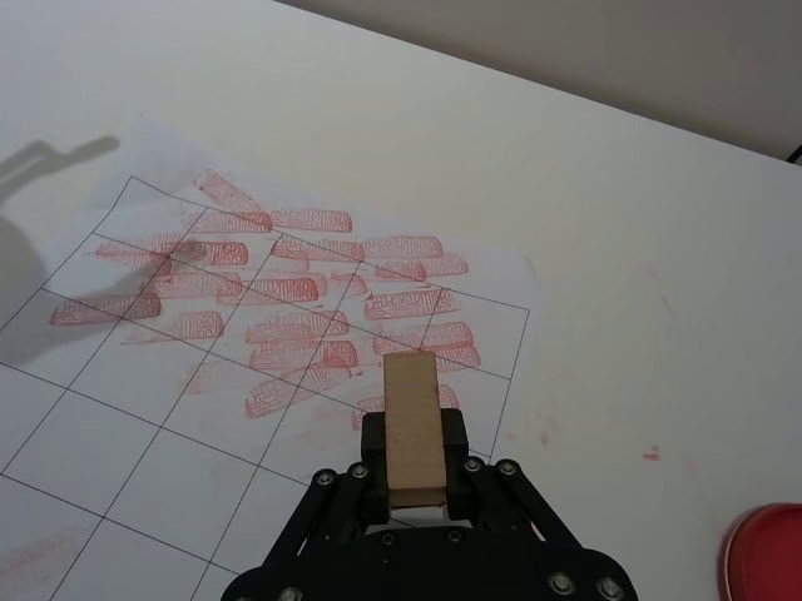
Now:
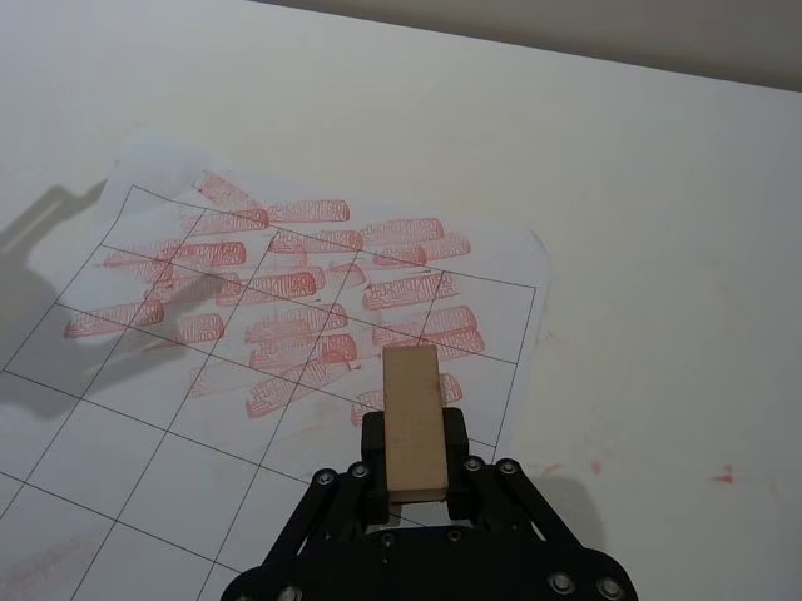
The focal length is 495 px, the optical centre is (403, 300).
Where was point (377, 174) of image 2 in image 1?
[381, 190]
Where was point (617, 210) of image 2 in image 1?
[600, 245]
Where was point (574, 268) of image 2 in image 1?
[563, 294]
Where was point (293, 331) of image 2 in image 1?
[295, 334]
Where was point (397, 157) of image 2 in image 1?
[401, 176]
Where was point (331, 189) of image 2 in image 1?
[336, 200]
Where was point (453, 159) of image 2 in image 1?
[452, 184]
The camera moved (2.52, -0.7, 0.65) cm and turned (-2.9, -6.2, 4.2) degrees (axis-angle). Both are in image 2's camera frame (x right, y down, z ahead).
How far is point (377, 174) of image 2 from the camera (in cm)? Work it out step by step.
Same point in image 1: (381, 190)
Lens distortion: small
Without the rotation = (381, 190) rotated by (2.9, 6.2, -4.2) degrees = (426, 163)
Shift in x = 426 - 377 = 49 px
Pixels from centre = 426 - 403 = 23 px
Depth = (focal length · move right - pixels from centre · move ahead) / shift = (495 · 2.52 - 23 · 0.65) / 49 = (1247.4 - 14.95) / 49 = 1232.45 / 49 = 25.2 cm
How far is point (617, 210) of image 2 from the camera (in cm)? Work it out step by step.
Same point in image 1: (600, 245)
Lens distortion: small
Without the rotation = (600, 245) rotated by (2.9, 6.2, -4.2) degrees = (661, 199)
Shift in x = 661 - 617 = 44 px
Pixels from centre = 661 - 403 = 258 px
Depth = (focal length · move right - pixels from centre · move ahead) / shift = (495 · 2.52 - 258 · 0.65) / 44 = (1247.4 - 167.7) / 44 = 1079.7 / 44 = 24.5 cm
